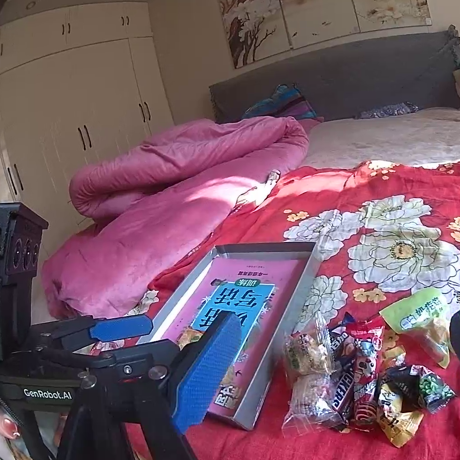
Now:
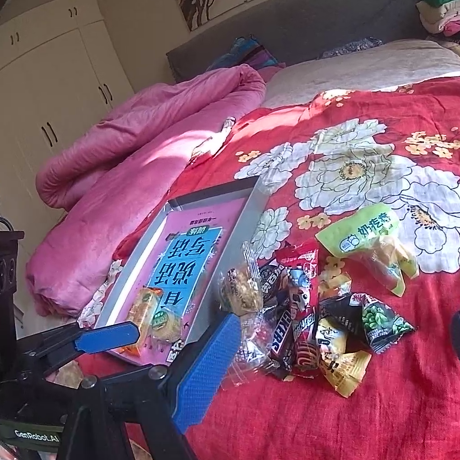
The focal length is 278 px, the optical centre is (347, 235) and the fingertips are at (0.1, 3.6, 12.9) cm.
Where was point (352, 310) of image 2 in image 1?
[411, 378]
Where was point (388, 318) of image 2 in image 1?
[439, 386]
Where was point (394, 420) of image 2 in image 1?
out of view
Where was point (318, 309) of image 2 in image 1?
[380, 375]
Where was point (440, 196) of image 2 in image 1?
out of view
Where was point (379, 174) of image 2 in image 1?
[428, 258]
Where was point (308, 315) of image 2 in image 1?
[372, 380]
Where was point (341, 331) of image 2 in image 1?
[397, 394]
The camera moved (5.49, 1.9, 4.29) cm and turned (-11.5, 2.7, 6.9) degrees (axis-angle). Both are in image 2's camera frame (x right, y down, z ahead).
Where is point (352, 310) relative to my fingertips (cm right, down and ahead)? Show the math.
Match in image 1: (411, 378)
Lens distortion: too large to triangulate
Depth by eye: about 20.1 cm
Right of the camera = (x - centre x) * depth / focal length = (352 - 347) * 20.1 / 278 = 0.4 cm
Down from the camera = (y - centre y) * depth / focal length = (310 - 235) * 20.1 / 278 = 5.4 cm
From the fingertips = (right, down, depth) - fingertips = (0.4, 5.4, 20.1) - (0.1, 3.6, 12.9) = (0.3, 1.8, 7.2) cm
Between the fingers? no
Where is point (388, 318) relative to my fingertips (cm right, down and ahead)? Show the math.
Match in image 1: (439, 386)
Lens distortion: too large to triangulate
Depth by eye: about 19.7 cm
Right of the camera: about 3.1 cm
Down from the camera: about 6.1 cm
From the fingertips = (right, down, depth) - fingertips = (3.1, 6.1, 19.7) - (0.1, 3.6, 12.9) = (3.0, 2.5, 6.8) cm
Between the fingers? no
